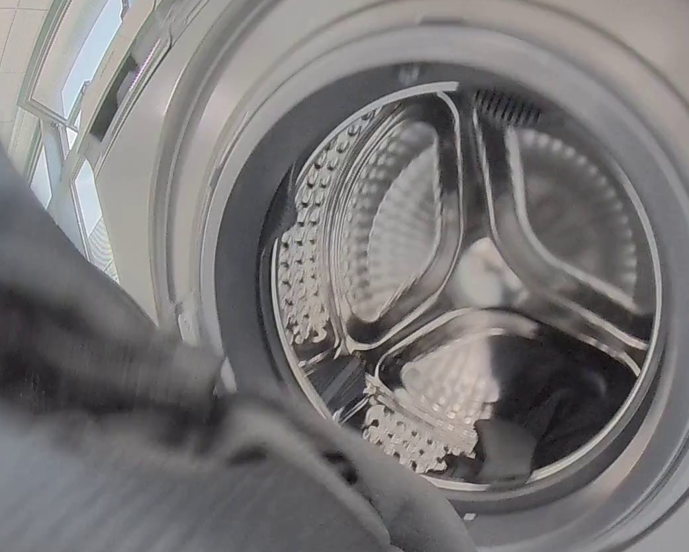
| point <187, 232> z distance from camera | 26.4 cm. |
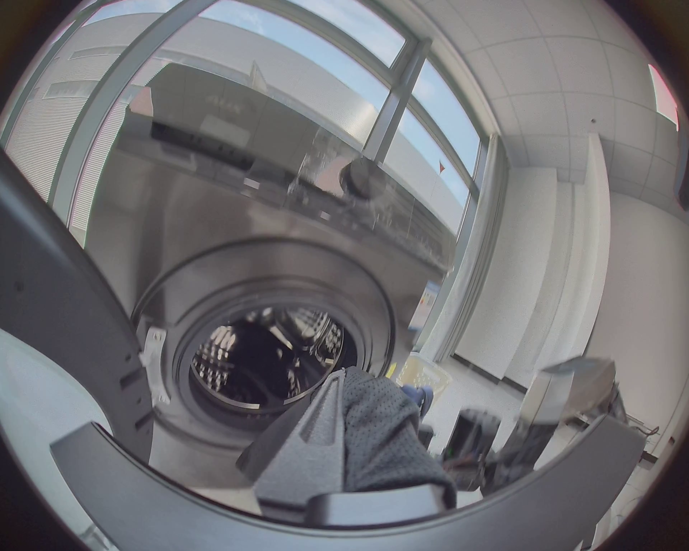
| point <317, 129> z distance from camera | 18.5 cm. |
